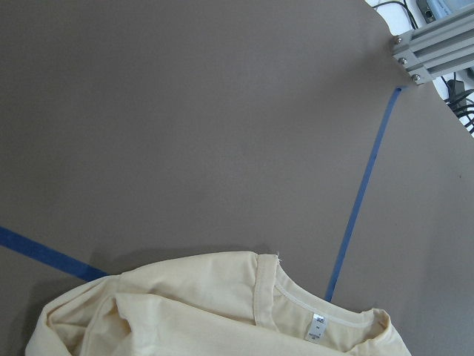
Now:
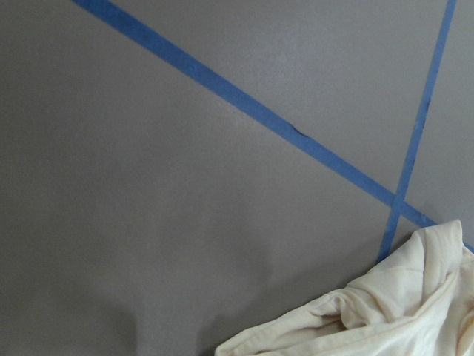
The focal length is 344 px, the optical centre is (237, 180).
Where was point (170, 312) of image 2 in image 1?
out of view
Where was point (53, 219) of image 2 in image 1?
out of view
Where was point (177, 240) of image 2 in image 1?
out of view
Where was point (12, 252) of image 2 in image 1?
out of view
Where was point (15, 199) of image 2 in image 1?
out of view
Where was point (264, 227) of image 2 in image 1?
out of view
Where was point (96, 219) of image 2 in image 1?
out of view
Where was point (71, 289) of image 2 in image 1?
out of view
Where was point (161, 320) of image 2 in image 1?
out of view
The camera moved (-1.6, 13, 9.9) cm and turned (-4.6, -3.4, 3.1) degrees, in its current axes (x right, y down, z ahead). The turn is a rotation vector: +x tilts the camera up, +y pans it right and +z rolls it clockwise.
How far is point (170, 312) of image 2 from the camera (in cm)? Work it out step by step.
Same point in image 1: out of view, so can't triangulate
Estimated depth ≈ 15.5 cm
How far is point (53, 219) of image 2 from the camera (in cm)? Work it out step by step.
Same point in image 1: out of view, so can't triangulate
Estimated depth ≈ 13.6 cm
